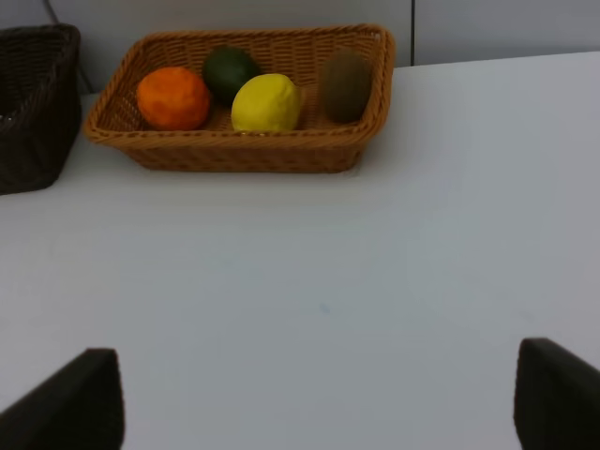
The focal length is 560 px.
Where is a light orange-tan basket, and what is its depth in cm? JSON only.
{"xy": [323, 145], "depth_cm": 49.0}
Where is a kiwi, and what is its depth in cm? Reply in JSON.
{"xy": [344, 82], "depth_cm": 56.2}
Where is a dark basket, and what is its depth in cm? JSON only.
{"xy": [40, 108], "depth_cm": 56.4}
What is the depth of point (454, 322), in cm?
42.2
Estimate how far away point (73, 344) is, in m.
0.460
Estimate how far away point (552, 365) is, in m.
0.103
